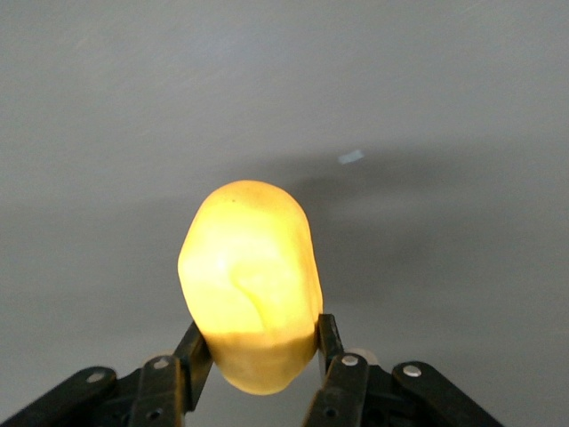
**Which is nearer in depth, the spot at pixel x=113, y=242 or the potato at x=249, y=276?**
Looks like the potato at x=249, y=276.

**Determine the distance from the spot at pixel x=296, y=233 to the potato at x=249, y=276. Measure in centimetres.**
I'd say 2.6 cm.

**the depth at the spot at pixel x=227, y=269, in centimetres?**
It's 12.2 cm away.

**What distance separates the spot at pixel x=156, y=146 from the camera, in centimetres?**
22.7 cm, roughly.

